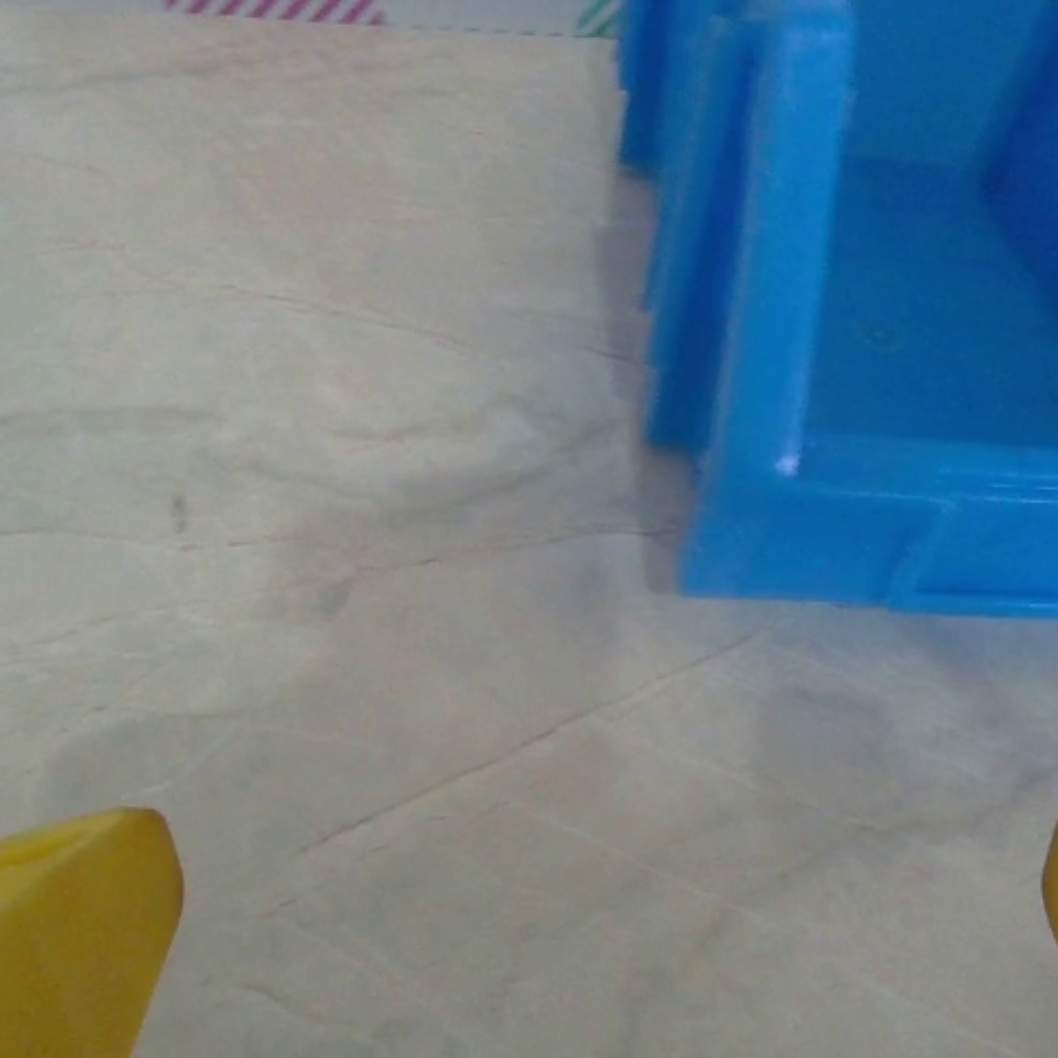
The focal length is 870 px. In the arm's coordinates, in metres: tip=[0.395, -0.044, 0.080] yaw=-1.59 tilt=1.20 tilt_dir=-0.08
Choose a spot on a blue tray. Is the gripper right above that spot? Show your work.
Blue tray: at (984, 270)
Where the gripper would land: (554, 1004)
Error right in the image ~ 0.137 m
Error up in the image ~ 0.223 m
Image right, in the arm's axes = (cos(yaw), sin(yaw)) = (cos(-1.59), sin(-1.59)) = (-0.019, -1.000)
Image up, in the arm's axes = (-sin(yaw), cos(yaw)) = (1.000, -0.019)
Move = error right * image right + error up * image up = 0.137 * (-0.019, -1.000) + 0.223 * (1.000, -0.019) = (0.220, -0.141) m
Target = tip + move = (0.395, -0.044) + (0.220, -0.141) = (0.615, -0.185) m
Length of the move = sqrt(0.220**2 + (-0.141)**2) = 0.261 m
Lined up (within 0.02 m)? 0.261 >= 0.02, so no
